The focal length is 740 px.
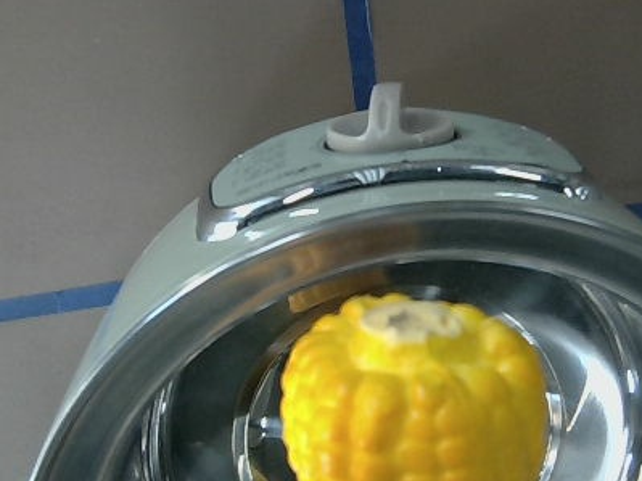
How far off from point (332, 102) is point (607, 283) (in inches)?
6.08

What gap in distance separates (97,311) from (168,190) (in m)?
0.063

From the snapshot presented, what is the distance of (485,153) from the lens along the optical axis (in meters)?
0.197

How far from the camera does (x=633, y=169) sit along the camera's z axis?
1.037 feet

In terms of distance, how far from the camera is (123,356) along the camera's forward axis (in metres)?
0.182

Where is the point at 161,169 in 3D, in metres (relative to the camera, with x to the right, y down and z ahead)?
(-0.066, -0.029, 0.312)

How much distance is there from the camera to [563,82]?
305 mm

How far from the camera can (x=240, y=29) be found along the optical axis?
29.8cm

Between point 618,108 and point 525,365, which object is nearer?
point 525,365

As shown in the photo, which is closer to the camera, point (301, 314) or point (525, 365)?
point (525, 365)

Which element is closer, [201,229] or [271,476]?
[201,229]

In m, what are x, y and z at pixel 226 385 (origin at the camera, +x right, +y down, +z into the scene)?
(-0.033, 0.050, 0.259)

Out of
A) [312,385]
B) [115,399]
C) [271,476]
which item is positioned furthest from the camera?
[271,476]

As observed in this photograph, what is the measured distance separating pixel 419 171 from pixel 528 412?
2.97 inches

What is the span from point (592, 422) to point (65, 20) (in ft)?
0.834

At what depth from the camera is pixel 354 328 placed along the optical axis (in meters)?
0.139

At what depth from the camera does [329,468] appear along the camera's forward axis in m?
0.127

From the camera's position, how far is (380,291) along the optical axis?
228 mm

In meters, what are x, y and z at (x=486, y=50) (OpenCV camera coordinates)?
(0.068, -0.077, 0.301)

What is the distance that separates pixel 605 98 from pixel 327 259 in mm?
186

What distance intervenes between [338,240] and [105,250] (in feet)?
0.568

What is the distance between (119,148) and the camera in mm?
310

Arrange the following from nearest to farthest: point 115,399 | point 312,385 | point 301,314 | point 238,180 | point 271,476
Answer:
point 312,385 < point 115,399 < point 238,180 < point 301,314 < point 271,476
